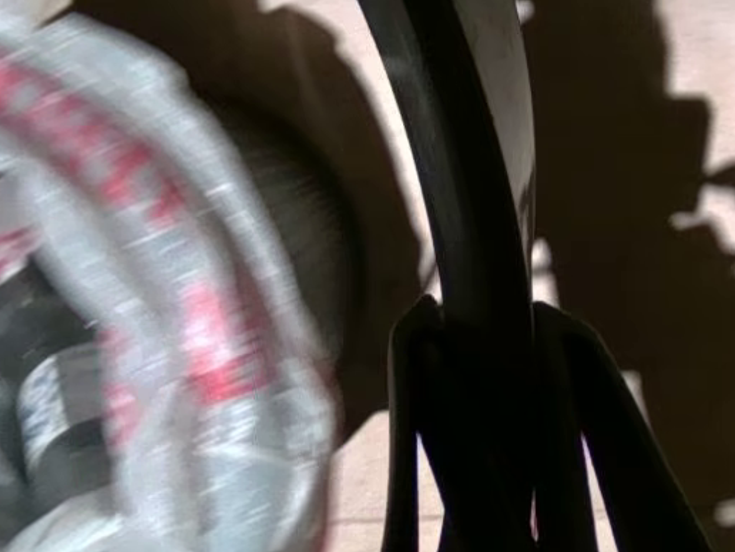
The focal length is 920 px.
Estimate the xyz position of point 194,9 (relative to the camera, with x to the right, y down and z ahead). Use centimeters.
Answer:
(-9.7, -14.9, 54.4)

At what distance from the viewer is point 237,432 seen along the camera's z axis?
274 millimetres

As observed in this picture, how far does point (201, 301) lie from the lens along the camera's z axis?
0.868 feet

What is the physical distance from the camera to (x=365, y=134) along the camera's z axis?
20.90 inches

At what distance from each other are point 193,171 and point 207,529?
4.24 inches

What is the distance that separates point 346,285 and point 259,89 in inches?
4.78

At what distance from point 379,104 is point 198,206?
0.277m

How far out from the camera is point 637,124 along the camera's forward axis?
48.9 cm

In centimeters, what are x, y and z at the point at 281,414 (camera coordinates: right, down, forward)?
(-2.6, 4.2, 27.9)

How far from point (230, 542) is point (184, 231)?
96 mm

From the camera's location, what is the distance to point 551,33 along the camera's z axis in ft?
1.604

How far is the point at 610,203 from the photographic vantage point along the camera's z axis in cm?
50.1

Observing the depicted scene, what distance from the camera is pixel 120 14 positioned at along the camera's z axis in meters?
0.557

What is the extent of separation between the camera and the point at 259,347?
0.273m

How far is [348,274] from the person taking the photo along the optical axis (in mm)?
529

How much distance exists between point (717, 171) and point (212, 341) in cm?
32.6

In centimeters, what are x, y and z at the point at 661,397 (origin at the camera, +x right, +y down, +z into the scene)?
(17.0, 7.0, 51.7)
